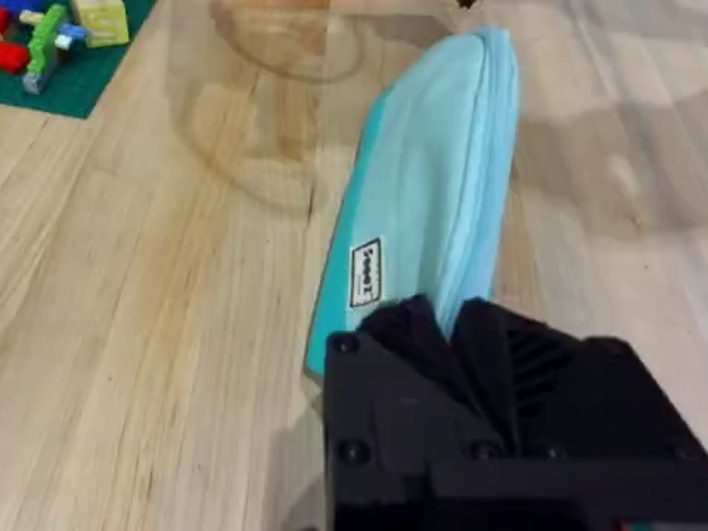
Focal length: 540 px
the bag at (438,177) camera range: 23.3 centimetres.
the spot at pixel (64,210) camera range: 29.0 centimetres.
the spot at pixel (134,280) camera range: 27.3 centimetres.
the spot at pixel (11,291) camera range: 25.7 centimetres.
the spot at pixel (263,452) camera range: 23.5 centimetres.
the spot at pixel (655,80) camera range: 46.7 centimetres.
